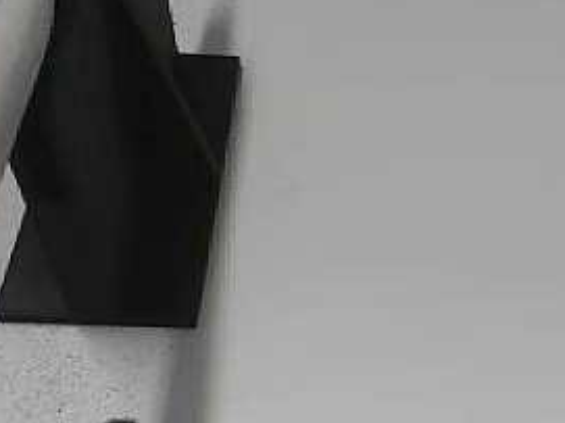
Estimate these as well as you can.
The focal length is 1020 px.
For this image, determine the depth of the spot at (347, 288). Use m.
0.417
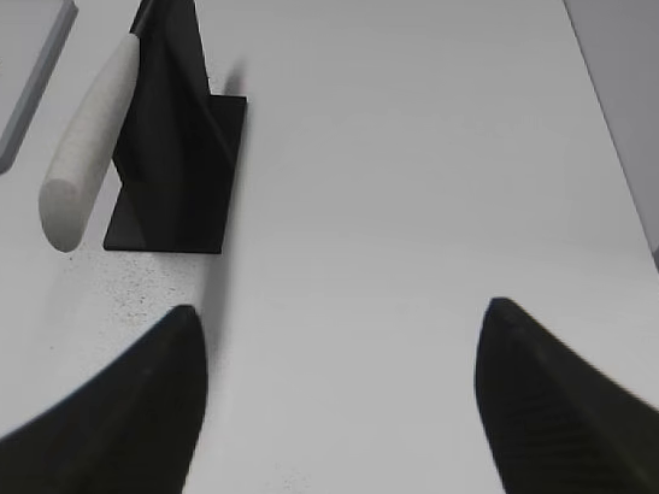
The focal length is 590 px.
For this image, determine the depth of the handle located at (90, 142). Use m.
0.262
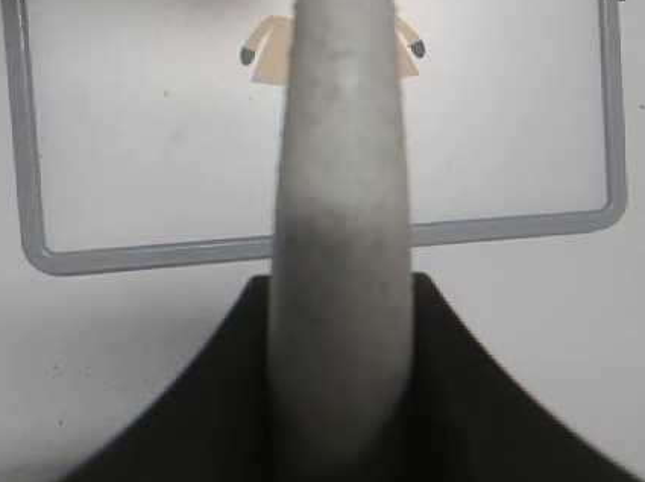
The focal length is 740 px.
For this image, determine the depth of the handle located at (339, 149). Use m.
0.084
